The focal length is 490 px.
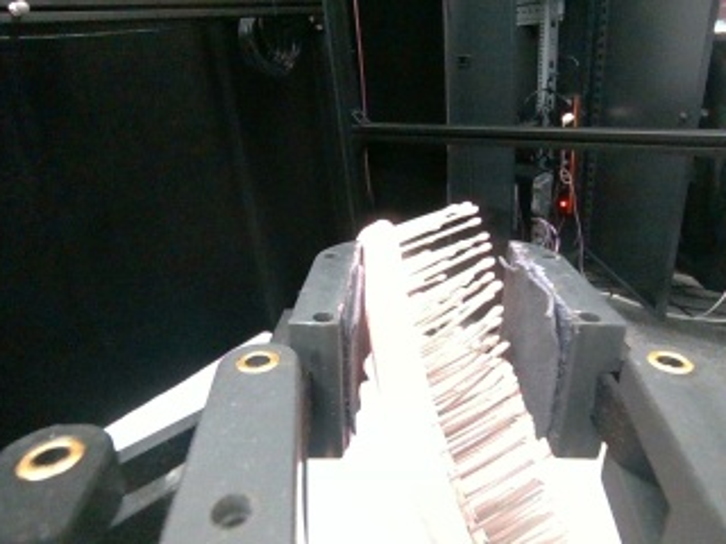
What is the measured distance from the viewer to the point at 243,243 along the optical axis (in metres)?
1.256

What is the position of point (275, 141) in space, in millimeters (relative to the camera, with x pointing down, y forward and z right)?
(-330, 1262, -218)

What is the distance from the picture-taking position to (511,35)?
1.249m

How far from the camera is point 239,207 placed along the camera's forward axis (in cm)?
122.8

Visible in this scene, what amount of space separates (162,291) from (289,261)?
35.2cm

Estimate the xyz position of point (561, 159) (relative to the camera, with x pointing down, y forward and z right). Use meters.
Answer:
(-0.419, 1.787, 0.741)

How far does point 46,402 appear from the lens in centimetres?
100.6

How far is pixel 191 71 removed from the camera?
1.072 m

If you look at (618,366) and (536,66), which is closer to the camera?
(618,366)

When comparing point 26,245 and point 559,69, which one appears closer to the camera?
point 26,245

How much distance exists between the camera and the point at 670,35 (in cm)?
122.4

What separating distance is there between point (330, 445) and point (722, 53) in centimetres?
188.3

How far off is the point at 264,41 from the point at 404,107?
372 millimetres

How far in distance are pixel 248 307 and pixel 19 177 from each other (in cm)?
57.1

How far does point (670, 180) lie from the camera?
133.0 centimetres

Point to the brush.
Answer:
(416, 341)

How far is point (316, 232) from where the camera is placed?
1422 mm

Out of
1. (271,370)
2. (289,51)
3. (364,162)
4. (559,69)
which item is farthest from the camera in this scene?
(559,69)
